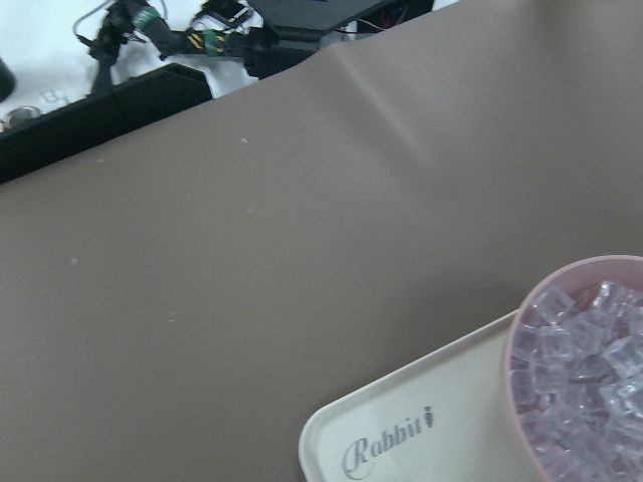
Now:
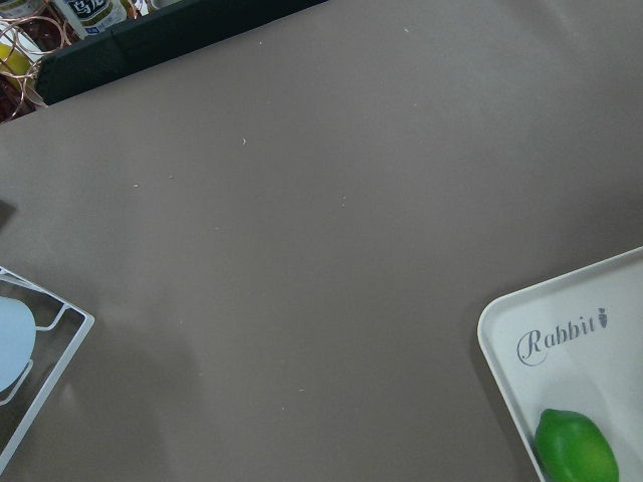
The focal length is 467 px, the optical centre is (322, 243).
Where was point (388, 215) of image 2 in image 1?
[216, 327]
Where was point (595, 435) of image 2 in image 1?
out of view
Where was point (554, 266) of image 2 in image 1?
[380, 367]
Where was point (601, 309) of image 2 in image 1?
[427, 408]
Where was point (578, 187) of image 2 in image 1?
[401, 283]
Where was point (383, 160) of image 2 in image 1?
[213, 270]
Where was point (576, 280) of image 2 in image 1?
[401, 380]
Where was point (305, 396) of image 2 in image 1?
out of view
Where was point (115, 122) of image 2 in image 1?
out of view
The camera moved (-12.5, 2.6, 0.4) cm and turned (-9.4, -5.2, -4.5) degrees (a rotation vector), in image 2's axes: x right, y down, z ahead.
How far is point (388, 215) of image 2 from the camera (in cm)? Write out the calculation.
Match in image 1: (216, 327)
Lens distortion: small
With the camera's turn undone = (216, 327) rotated by (9.4, 5.2, 4.5) degrees = (258, 242)
Shift in x = 258 − 388 = -130 px
Pixels from centre = 258 − 322 = -64 px
Depth = (focal length × move right − pixels from centre × move ahead) ÷ shift = (467 × (-12.5) − (-64) × 0.4) ÷ (-130) = (-5837.5 − (-25.6)) ÷ (-130) = -5811.9 ÷ (-130) = 44.7 cm
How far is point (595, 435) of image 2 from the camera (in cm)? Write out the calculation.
Match in image 1: out of view, so can't triangulate
Estimated depth ≈ 34.0 cm
